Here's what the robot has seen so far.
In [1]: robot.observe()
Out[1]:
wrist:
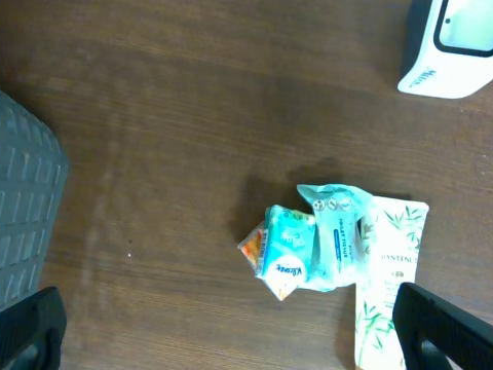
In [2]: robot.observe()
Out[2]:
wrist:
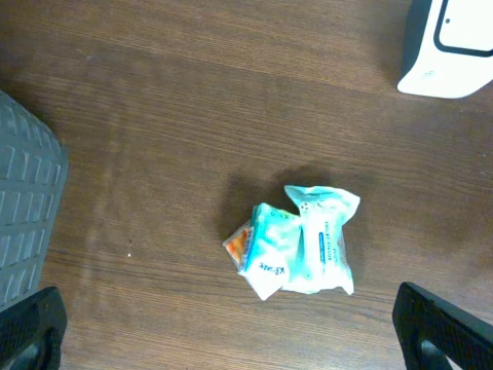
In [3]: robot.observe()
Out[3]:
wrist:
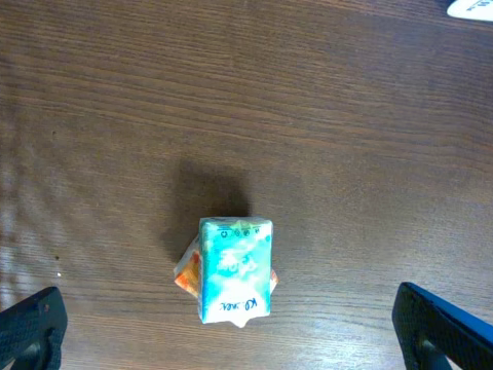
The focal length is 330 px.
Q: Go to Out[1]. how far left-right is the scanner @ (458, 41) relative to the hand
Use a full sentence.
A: In the left-right direction, the scanner @ (458, 41) is displaced from the claw by 0.236 m right.
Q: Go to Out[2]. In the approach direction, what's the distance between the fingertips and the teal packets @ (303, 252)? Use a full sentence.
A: The fingertips would draw level with the teal packets @ (303, 252) after a forward move of 0.209 m.
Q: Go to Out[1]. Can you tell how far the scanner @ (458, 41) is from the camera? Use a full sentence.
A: The distance from the camera to the scanner @ (458, 41) comes out to 0.343 m.
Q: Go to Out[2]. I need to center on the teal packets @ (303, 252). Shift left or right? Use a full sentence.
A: Relative to the gripper, the teal packets @ (303, 252) are on the right.
